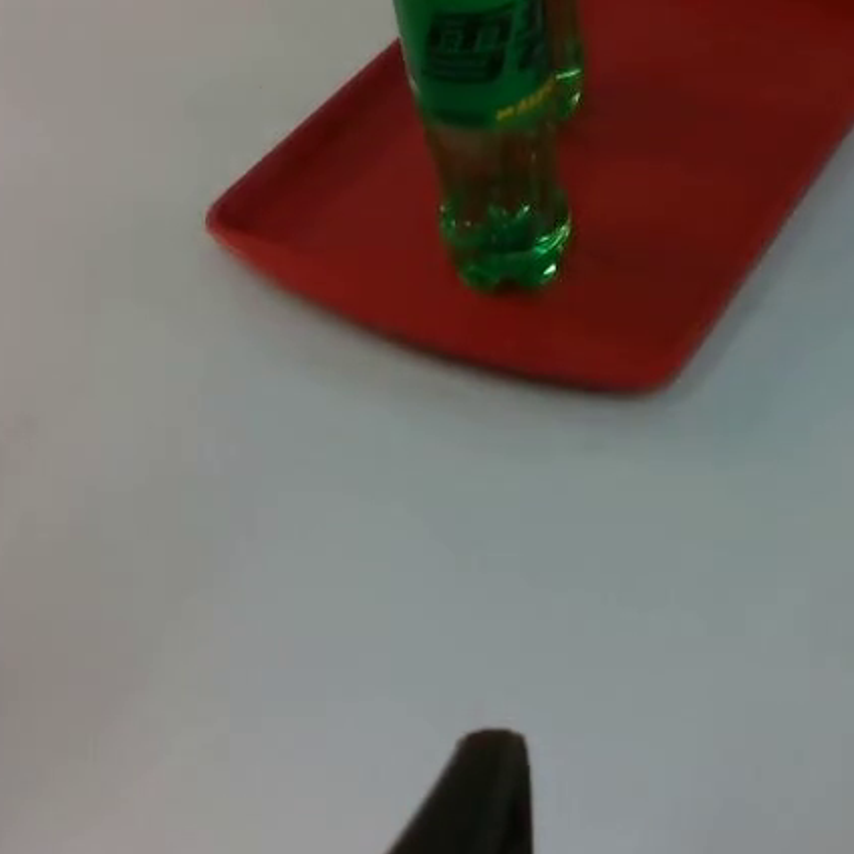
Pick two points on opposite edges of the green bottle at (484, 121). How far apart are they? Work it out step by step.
Physical size ≈ 5.3 cm
Endpoints: (426, 127), (552, 114)
Size in the image = √((552 - 426)² + (127 - 114)²) = 127 px
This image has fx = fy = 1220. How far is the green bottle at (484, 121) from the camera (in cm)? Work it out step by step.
Distance = focal length × physical size / size in the image = 1220 × 5.3 / 127 = 50.9 cm
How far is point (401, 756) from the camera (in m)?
0.427
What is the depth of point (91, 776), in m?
0.430
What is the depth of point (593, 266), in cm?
58.0
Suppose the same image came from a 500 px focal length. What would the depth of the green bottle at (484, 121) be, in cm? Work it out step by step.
Distance = focal length × physical size / size in the image = 500 × 5.3 / 127 = 20.9 cm
